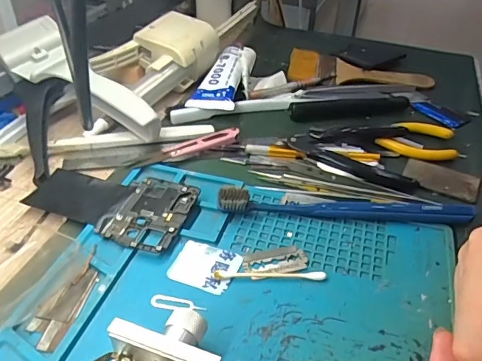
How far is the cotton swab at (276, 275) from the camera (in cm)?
28.6
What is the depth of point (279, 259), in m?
0.295
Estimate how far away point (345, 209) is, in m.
0.319
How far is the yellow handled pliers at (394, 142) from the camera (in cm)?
41.9
